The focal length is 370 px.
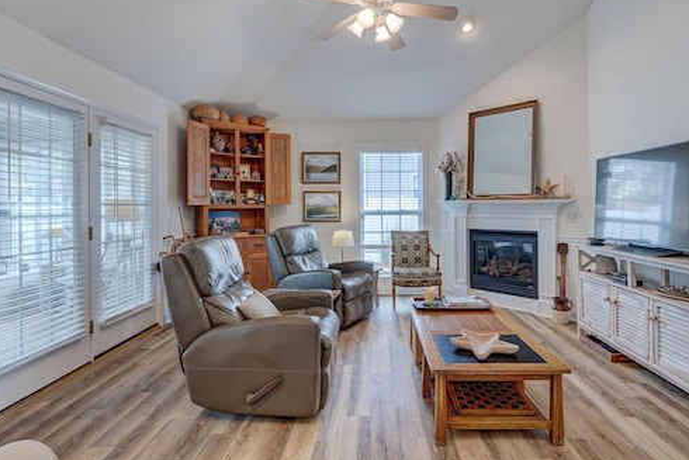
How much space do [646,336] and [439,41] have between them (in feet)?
11.4

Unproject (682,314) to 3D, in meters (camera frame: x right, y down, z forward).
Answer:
(2.14, 0.53, 2.18)

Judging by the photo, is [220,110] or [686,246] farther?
[220,110]

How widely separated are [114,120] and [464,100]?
13.2 ft

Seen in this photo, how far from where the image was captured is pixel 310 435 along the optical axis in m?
2.15

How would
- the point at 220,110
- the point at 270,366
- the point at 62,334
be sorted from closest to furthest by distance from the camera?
the point at 270,366 → the point at 62,334 → the point at 220,110

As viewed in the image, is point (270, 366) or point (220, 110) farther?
point (220, 110)

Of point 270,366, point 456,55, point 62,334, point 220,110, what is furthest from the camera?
point 220,110

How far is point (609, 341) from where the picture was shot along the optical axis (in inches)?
114

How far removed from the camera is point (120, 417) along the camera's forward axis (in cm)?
245

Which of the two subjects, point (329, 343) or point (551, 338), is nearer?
point (329, 343)

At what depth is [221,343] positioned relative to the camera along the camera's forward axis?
224 centimetres

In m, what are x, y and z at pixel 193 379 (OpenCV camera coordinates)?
(-0.88, 0.88, 2.33)

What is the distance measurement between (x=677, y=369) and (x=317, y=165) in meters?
4.58

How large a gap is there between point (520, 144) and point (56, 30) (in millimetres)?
4468

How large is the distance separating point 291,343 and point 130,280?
91.9 inches

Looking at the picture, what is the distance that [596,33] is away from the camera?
357cm

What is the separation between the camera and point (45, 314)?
2.86 metres

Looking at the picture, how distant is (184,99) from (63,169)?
1.83 m

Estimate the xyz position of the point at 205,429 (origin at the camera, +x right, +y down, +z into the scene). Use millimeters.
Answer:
(-776, 1135, 2253)

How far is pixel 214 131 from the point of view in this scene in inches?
196

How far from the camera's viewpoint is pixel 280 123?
5.58 meters

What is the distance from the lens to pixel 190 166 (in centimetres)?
445
